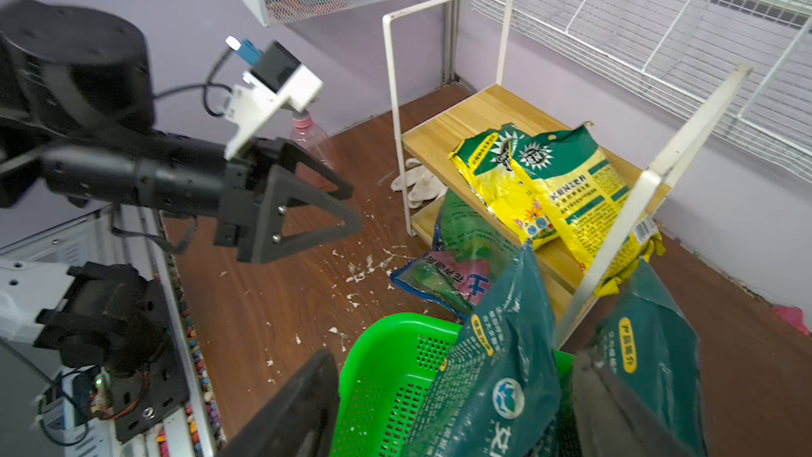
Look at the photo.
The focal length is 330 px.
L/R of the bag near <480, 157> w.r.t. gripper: right
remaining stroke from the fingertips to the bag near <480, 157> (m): 0.280
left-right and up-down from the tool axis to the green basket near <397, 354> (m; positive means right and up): (-0.071, -0.283)
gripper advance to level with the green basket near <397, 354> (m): 0.224
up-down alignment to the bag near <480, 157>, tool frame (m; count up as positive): -0.055
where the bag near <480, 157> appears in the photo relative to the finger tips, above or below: above
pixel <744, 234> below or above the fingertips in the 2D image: above
